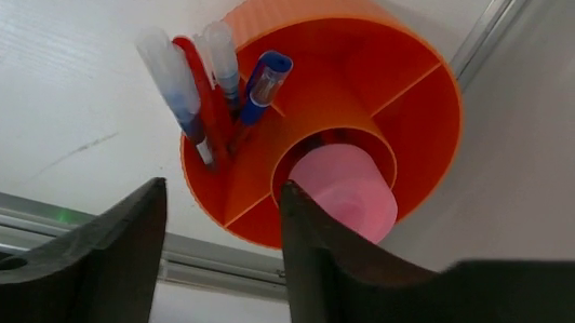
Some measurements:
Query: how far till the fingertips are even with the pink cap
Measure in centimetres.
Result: 1.8 cm in the pointing direction.
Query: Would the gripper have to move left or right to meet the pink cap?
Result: Easy: right.
